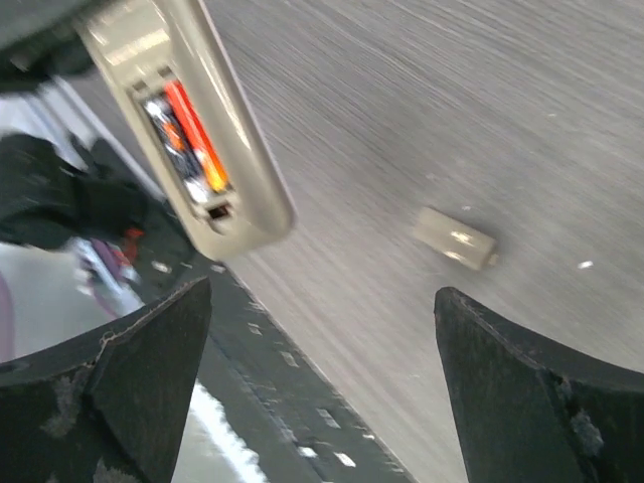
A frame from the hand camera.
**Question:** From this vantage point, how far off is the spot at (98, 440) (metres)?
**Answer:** 0.078 metres

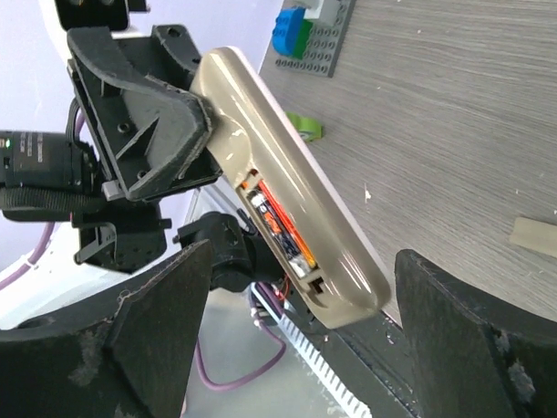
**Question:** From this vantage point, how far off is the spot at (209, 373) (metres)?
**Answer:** 0.705 metres

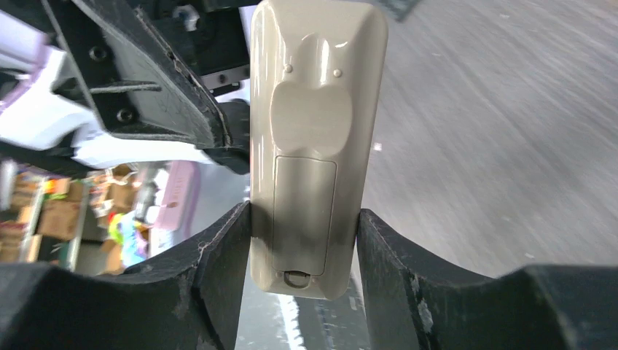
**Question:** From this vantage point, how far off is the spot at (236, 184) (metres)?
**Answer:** 0.617 metres

